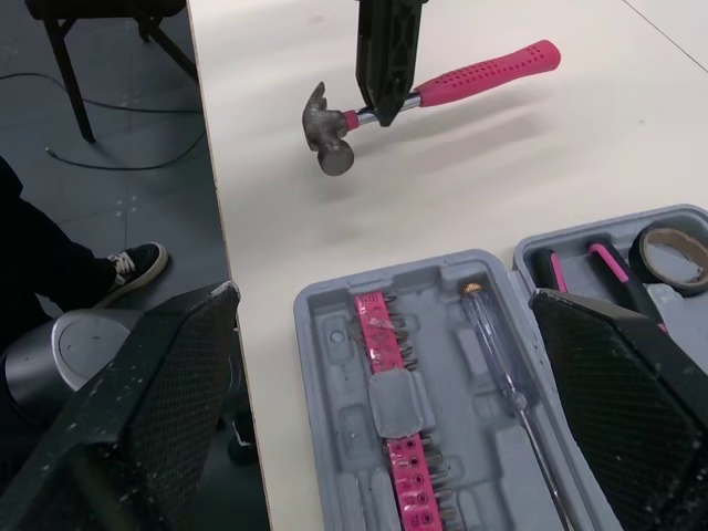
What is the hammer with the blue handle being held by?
The hammer's handle is actually pink-red, and it appears to be held by a black gripper at the top of the photo.

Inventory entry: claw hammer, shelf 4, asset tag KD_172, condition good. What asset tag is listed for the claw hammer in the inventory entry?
KD_172

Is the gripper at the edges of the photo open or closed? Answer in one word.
Open

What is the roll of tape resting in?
The roll of tape is in the open grey tool case.

Please determine whether the tool case seen at (315,366) is closer to the camera than the spot at (460,474).
no

What is the distance between the camera and the spot at (424,266)?
approx. 249 millimeters

